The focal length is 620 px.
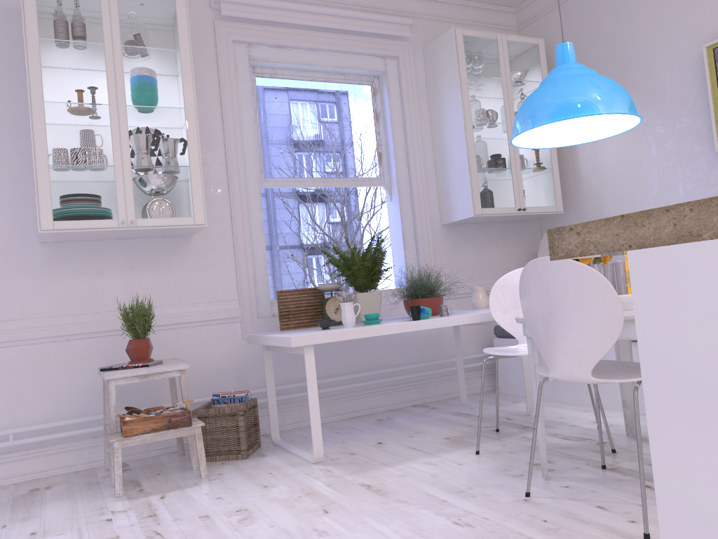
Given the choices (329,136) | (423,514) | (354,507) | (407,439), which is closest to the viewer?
(423,514)

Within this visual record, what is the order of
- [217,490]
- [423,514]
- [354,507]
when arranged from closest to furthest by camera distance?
1. [423,514]
2. [354,507]
3. [217,490]

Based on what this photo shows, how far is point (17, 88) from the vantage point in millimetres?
3389

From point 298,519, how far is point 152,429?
93 cm

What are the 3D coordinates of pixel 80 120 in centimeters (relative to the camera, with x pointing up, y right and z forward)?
(75, -141, 315)

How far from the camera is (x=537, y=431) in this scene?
2450 mm

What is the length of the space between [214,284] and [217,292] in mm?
50

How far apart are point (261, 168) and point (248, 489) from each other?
218 cm

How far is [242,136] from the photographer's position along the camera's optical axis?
397 centimetres

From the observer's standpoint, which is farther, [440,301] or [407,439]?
[440,301]

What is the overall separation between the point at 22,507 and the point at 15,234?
4.64 feet

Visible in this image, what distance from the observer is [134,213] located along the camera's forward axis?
3.23 m

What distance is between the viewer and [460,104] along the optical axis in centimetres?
425

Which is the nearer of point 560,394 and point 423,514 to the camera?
point 423,514

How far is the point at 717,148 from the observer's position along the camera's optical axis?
11.7 ft

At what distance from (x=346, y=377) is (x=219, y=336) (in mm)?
868

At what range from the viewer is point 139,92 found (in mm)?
3288

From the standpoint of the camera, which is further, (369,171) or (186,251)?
(369,171)

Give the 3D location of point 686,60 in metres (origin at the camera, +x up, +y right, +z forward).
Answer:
(1.26, 1.98, 3.76)

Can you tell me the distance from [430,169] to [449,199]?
0.28 m

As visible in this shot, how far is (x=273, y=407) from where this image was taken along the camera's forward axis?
354 cm

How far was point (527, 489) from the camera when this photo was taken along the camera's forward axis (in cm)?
223

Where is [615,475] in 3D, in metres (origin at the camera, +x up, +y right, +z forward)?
(-0.79, 0.98, 2.37)
